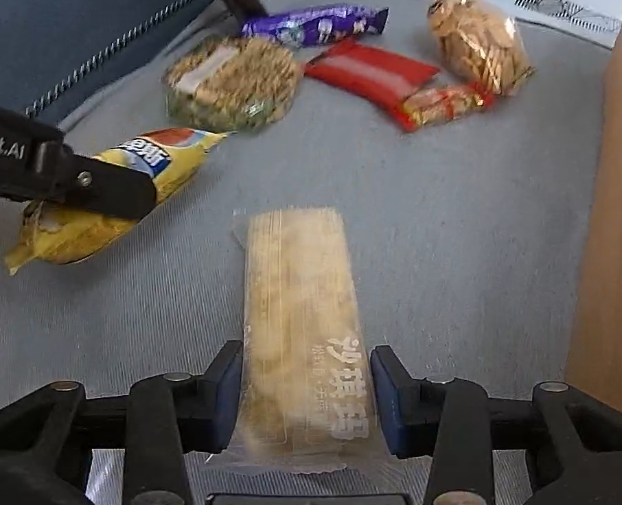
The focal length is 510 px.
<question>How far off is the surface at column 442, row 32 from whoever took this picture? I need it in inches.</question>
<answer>About 12.6 inches.</answer>
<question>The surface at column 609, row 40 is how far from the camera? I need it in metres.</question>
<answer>About 0.368 metres.</answer>
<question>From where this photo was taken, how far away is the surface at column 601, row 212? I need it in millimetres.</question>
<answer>About 219 millimetres.</answer>
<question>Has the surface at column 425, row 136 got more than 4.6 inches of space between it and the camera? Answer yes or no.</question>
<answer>Yes.</answer>
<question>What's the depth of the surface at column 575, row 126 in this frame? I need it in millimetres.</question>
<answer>About 294 millimetres.</answer>
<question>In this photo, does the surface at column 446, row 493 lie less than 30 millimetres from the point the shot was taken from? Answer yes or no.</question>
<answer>No.</answer>
